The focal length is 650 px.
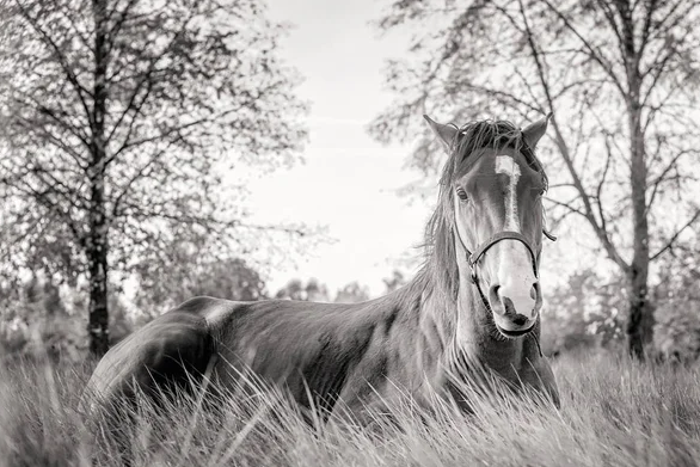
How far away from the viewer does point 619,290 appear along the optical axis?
12.0 metres

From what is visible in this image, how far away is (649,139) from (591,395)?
7.40 m

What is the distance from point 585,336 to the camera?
25371mm

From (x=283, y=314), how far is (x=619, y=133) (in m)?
7.85

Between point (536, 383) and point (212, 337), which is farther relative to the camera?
point (212, 337)

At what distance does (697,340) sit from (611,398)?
377 inches

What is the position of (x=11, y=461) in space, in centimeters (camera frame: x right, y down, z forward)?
(-123, 83, 238)

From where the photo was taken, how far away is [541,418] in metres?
2.79

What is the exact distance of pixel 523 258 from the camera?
10.2ft

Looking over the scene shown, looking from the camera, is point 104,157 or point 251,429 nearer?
point 251,429

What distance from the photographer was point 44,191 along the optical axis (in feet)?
31.5

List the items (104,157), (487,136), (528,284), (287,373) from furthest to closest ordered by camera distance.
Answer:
(104,157)
(287,373)
(487,136)
(528,284)

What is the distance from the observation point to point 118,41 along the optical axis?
1022cm

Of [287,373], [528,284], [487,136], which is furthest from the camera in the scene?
[287,373]

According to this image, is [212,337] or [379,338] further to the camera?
[212,337]

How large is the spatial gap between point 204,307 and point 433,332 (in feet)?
7.79

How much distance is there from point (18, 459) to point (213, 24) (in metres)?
9.48

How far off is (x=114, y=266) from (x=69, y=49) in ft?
11.0

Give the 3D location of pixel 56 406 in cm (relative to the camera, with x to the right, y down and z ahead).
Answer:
(-141, 83, 313)

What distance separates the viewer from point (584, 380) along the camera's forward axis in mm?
6131

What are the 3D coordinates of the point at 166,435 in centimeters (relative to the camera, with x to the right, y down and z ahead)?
(-87, 96, 310)

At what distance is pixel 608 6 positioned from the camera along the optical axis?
1106 centimetres

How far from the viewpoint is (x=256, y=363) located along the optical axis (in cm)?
491
